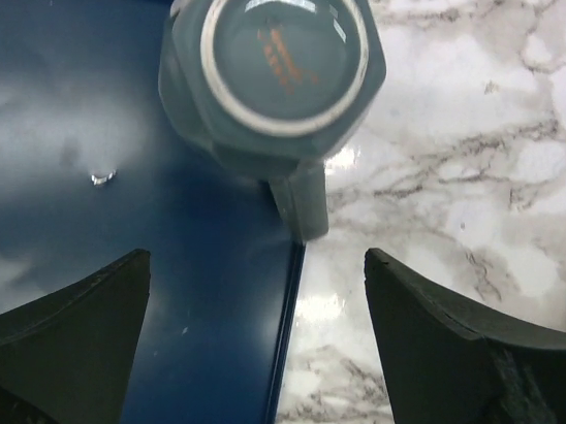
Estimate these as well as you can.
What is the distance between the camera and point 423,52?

0.232 metres

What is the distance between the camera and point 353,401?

0.262 metres

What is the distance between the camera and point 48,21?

0.196 metres

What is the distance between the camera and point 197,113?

0.113 metres

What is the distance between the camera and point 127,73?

0.207 metres

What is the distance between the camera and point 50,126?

0.205 metres

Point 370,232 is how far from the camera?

0.245 metres

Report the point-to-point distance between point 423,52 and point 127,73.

0.165 metres

